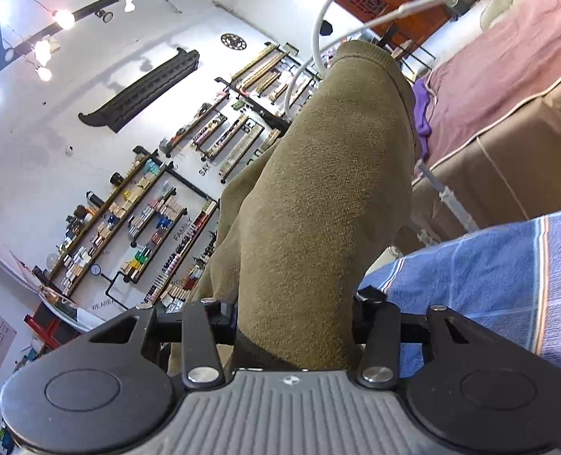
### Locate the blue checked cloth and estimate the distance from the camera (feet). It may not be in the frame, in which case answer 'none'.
523,276, 0.9 feet

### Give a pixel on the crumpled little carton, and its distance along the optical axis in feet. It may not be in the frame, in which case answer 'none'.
none

